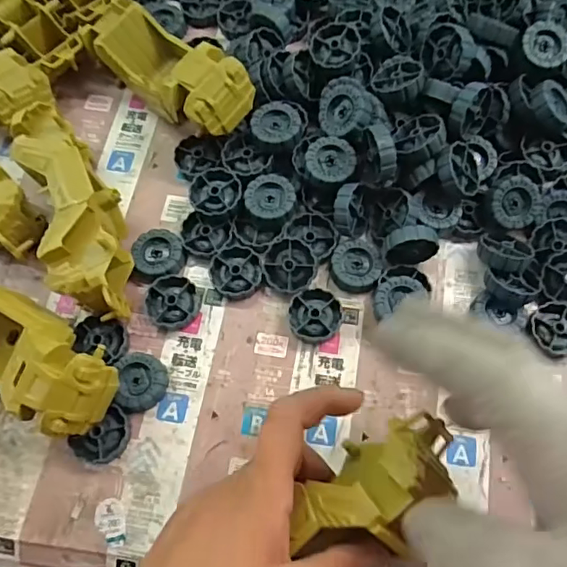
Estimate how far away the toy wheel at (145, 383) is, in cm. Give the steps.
Edge pixels: (139, 352), (139, 413)
Actual size ≈ 4.2 cm
Size in pixels = 413 - 352 = 61 px
Focal length ≈ 520 px
Distance = focal length × actual size / size in pixels = 520 × 4.2 / 61 = 35.8 cm
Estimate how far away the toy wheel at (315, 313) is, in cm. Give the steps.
Edge pixels: (315, 288), (315, 344)
Actual size ≈ 4.1 cm
Size in pixels = 344 - 288 = 56 px
Distance = focal length × actual size / size in pixels = 520 × 4.1 / 56 = 38.1 cm
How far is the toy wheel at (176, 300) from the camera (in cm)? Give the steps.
Edge pixels: (145, 303), (200, 303)
Actual size ≈ 4.1 cm
Size in pixels = 200 - 145 = 55 px
Distance = focal length × actual size / size in pixels = 520 × 4.1 / 55 = 38.8 cm
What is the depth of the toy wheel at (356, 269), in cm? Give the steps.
Edge pixels: (356, 238), (356, 294)
Actual size ≈ 4.1 cm
Size in pixels = 294 - 238 = 56 px
Distance = focal length × actual size / size in pixels = 520 × 4.1 / 56 = 38.1 cm
